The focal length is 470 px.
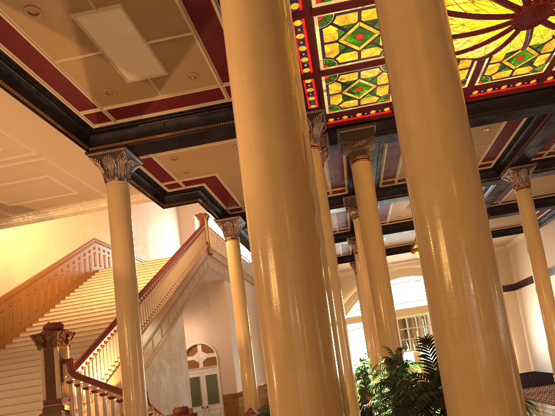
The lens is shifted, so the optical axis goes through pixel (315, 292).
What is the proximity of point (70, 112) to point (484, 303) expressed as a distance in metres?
7.00

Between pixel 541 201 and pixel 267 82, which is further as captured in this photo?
pixel 541 201

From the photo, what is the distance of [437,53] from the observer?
2.27m

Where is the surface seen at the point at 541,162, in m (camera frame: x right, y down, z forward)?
(5.67, -3.28, 11.89)

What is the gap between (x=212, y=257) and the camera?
17.1 meters

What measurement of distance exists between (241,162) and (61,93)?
556 cm

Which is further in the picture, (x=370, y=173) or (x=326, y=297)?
(x=370, y=173)

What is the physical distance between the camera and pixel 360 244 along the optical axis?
1141 centimetres

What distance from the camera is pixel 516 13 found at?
5320mm

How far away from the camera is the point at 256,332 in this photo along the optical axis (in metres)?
22.8

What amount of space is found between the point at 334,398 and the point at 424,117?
1391 millimetres

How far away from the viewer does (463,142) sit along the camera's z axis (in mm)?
2225

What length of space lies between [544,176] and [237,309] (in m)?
9.27

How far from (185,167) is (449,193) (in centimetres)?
803

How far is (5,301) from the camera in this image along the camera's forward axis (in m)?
11.8

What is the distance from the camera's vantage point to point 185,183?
10.1 m

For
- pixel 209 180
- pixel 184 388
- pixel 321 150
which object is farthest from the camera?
pixel 184 388

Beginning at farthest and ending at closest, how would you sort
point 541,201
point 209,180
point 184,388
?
point 541,201, point 184,388, point 209,180

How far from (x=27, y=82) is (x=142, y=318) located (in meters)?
5.63

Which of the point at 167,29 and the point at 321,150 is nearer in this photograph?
the point at 167,29

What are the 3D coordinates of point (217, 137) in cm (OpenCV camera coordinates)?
(-163, -252, 770)

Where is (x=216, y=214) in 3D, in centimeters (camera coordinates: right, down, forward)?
(-245, -192, 1165)

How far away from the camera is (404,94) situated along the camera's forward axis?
2.32 meters
